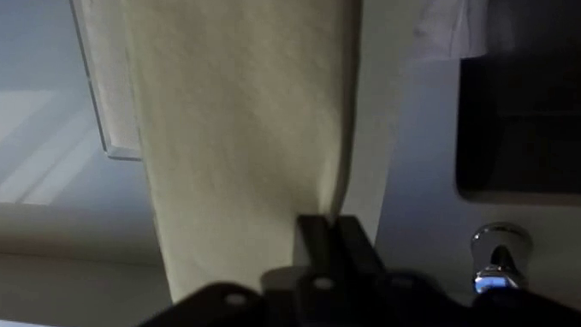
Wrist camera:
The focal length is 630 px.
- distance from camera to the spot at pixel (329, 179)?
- 18.1 cm
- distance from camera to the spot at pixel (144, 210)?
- 62.6 cm
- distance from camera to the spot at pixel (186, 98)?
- 20.0 cm
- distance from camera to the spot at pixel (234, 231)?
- 20.8 cm
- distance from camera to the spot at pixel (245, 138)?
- 19.5 cm
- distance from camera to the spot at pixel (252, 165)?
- 19.6 cm
